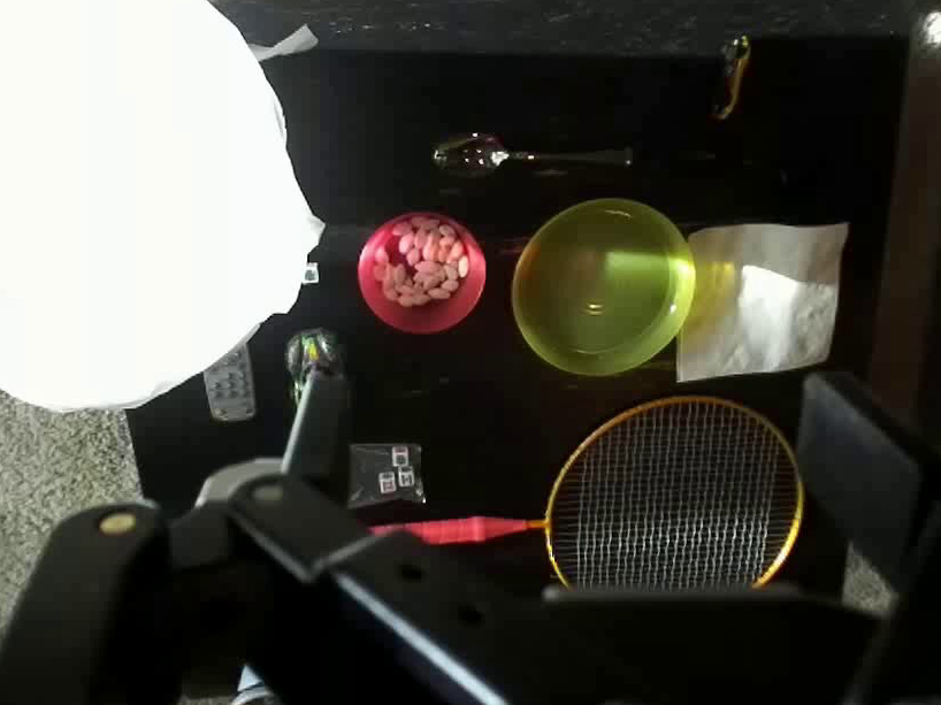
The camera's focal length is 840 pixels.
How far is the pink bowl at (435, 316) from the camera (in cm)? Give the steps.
Real size ≈ 12.5 cm
Edge pixels: (358, 272), (486, 272)
Size in the image = 486 - 358 = 128 px
Distance = focal length · real size / size in the image = 840 · 12.5 / 128 = 82.0 cm
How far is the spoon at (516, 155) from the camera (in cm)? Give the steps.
Real size ≈ 19.4 cm
Edge pixels: (433, 155), (632, 155)
Size in the image = 632 - 433 = 199 px
Distance = focal length · real size / size in the image = 840 · 19.4 / 199 = 81.9 cm
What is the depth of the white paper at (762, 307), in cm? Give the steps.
Real size ≈ 15.9 cm
Edge pixels: (762, 224), (762, 372)
Size in the image = 372 - 224 = 148 px
Distance = focal length · real size / size in the image = 840 · 15.9 / 148 = 90.2 cm
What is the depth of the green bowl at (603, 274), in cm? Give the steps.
Real size ≈ 18.6 cm
Edge pixels: (512, 287), (694, 287)
Size in the image = 694 - 512 = 182 px
Distance = focal length · real size / size in the image = 840 · 18.6 / 182 = 85.8 cm
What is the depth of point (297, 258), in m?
0.534
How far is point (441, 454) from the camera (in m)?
0.917
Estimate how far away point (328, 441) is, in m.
0.133
